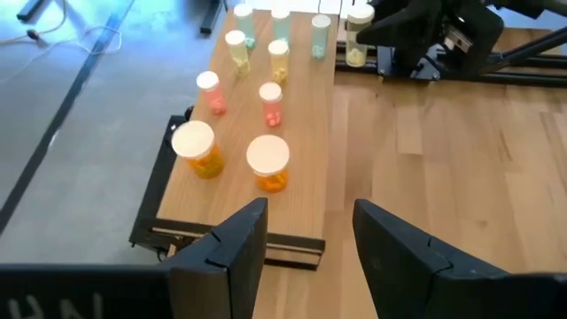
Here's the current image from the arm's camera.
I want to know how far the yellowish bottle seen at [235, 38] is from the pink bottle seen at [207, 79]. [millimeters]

approximately 76 millimeters

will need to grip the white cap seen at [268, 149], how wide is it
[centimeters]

approximately 4.6 centimeters

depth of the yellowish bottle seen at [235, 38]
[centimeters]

approximately 39.7 centimeters

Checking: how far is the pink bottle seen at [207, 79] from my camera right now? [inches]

approximately 14.6 inches

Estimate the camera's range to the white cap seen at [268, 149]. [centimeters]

approximately 31.5 centimeters

